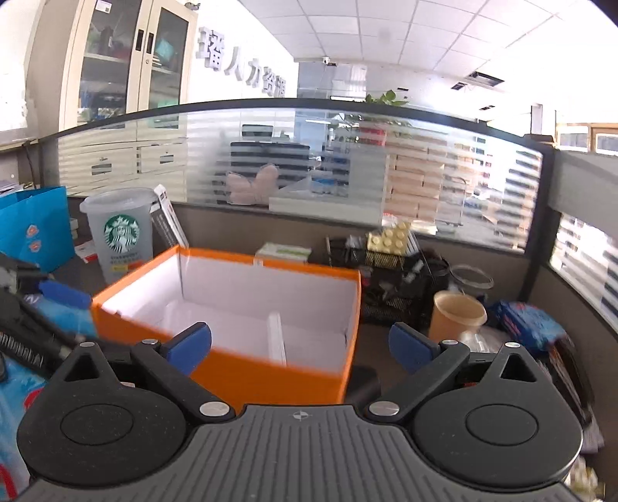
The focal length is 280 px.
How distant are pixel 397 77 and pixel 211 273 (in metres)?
5.23

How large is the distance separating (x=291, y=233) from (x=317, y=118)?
0.22 m

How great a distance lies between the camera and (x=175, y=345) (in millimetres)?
97

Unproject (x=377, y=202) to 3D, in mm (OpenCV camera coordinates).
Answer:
(143, -97, 502)

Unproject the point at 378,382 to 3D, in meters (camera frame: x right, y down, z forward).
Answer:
(0.102, 0.160, 0.332)

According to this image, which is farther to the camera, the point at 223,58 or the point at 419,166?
the point at 223,58

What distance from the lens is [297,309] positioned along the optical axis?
430mm

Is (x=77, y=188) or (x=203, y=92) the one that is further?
(x=203, y=92)

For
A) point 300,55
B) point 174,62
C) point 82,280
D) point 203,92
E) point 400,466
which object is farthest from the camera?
point 300,55

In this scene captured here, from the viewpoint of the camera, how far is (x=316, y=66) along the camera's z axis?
4.26 metres

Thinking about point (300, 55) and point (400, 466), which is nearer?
point (400, 466)

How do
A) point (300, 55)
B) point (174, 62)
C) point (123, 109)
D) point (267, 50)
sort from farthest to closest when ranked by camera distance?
point (300, 55), point (267, 50), point (174, 62), point (123, 109)

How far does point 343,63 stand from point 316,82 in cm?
61.4

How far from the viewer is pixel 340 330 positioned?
42.8cm

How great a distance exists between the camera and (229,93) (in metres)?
2.53

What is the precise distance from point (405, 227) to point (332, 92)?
193.79 inches

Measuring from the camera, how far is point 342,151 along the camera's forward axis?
486 millimetres

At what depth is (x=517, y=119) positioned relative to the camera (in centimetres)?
375.4

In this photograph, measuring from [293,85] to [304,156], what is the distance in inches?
184.93

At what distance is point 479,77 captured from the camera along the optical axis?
333.2 cm

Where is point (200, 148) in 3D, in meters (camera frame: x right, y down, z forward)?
(-0.205, -0.225, 0.552)

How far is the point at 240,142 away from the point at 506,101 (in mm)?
5741

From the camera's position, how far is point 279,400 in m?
0.24
